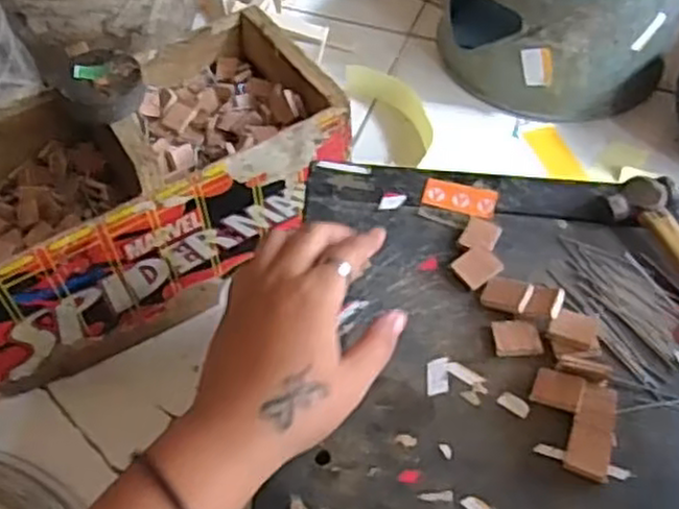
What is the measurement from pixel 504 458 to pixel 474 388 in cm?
3.9

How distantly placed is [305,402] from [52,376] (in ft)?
1.213

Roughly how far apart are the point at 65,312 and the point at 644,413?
16.03 inches

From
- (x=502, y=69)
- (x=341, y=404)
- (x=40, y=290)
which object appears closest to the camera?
(x=341, y=404)

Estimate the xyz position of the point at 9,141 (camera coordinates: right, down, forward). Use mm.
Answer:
(-286, -98, 630)

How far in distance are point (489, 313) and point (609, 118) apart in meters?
0.474

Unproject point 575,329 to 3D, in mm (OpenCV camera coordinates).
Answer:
(129, 40, 432)

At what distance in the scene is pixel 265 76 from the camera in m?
0.675

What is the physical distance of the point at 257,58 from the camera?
676 mm

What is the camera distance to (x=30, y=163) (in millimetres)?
646

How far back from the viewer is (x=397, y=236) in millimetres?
484

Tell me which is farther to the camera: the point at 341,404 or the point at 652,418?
the point at 652,418

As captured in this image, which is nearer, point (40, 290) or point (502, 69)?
point (40, 290)

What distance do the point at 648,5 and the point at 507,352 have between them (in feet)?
1.515

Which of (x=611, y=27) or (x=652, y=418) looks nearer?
(x=652, y=418)

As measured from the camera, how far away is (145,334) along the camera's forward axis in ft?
2.142

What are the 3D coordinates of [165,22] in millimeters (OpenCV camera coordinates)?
(-190, -254, 794)

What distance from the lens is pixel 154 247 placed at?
1.911ft

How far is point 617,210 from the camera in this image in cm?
47.7

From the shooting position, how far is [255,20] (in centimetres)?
65.6

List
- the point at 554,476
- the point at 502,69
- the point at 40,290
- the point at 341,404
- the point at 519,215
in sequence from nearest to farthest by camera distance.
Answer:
1. the point at 341,404
2. the point at 554,476
3. the point at 519,215
4. the point at 40,290
5. the point at 502,69

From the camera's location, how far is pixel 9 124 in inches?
24.22

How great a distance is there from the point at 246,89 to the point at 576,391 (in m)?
0.389
